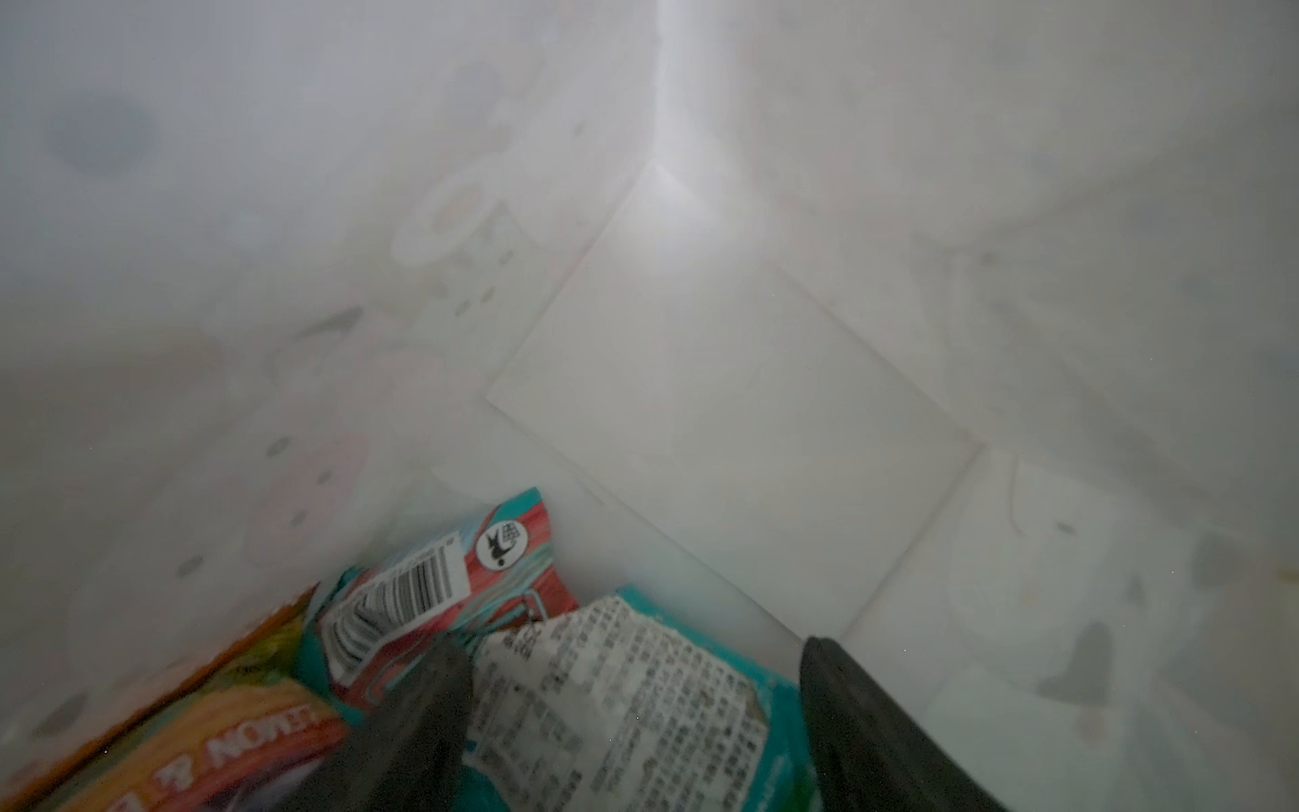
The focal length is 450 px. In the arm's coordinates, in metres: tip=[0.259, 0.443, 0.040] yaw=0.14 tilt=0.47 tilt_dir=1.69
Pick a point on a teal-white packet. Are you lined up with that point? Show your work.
Teal-white packet: pixel (632, 703)
Where the gripper would land: (639, 663)
Gap right in the picture ≈ -0.002 m
Gap up in the picture ≈ -0.004 m
Picture right, in the arm's axes = (cos(yaw), sin(yaw)) = (cos(0.14), sin(0.14)) = (0.990, 0.140)
Picture up, in the arm's axes = (-sin(yaw), cos(yaw)) = (-0.140, 0.990)
Move = gap right * picture right + gap up * picture up = -0.002 * (0.990, 0.140) + (-0.004) * (-0.140, 0.990) = (-0.001, -0.004) m
Target = tip + move = (0.259, 0.443) + (-0.001, -0.004) = (0.258, 0.439) m
Distance to move = sqrt((-0.001)^2 + (-0.004)^2) = 0.004 m
Lined up (within 0.02 m)? 0.004 < 0.02, so yes
